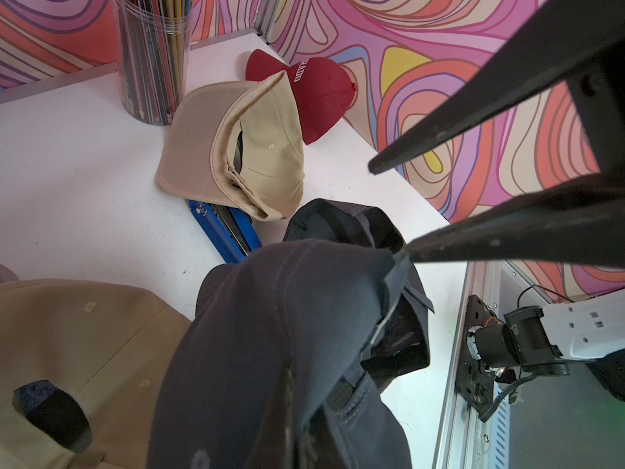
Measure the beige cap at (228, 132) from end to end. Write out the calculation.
True span ≈ 20.1 cm
Edge pixels: (174, 117), (302, 154)
Apparent span = √((302 − 174)² + (154 − 117)²) = 133 px
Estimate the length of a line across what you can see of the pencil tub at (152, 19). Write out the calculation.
True span ≈ 8.4 cm
Edge pixels: (118, 60), (186, 60)
Apparent span = 186 − 118 = 68 px
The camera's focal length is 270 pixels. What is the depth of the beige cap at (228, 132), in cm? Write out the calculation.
Depth = focal length × true span / apparent span = 270 × 20.1 / 133 = 40.8 cm
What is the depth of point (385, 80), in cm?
60.6
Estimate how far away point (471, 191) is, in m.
0.633
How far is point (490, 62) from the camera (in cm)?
6.7
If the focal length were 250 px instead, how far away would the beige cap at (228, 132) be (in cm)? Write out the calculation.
Depth = focal length × true span / apparent span = 250 × 20.1 / 133 = 37.8 cm
